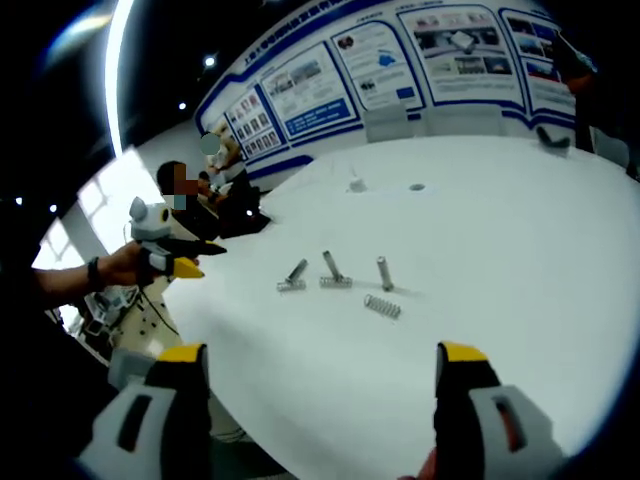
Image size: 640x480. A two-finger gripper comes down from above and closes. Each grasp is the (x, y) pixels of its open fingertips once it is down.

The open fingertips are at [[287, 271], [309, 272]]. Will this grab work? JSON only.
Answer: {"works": true}

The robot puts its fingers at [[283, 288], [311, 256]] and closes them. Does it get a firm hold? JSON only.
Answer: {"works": true}

